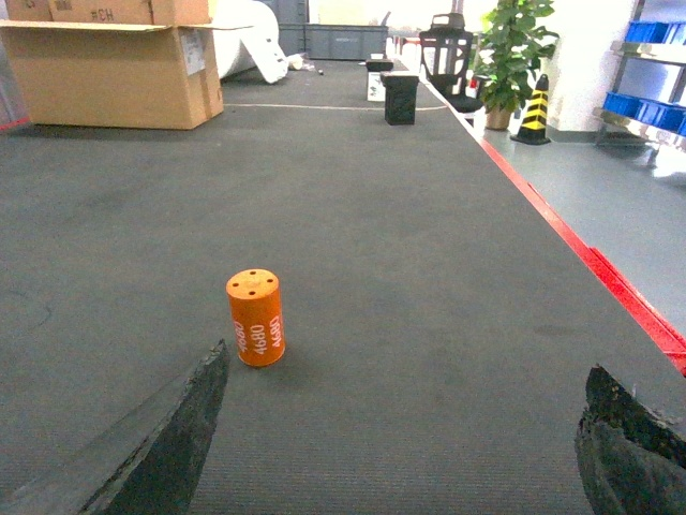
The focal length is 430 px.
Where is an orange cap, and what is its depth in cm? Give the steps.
Pixel: (256, 319)
Opposite edges: (249, 270), (267, 366)
Size in the image = sqrt((267 - 249)**2 + (366 - 270)**2) = 98 px
Physical size ~ 9.1 cm
Distance = focal length * physical size / size in the image = 430 * 9.1 / 98 = 39.9 cm
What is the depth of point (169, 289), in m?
0.509
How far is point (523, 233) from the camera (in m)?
0.664
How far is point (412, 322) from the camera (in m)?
0.462
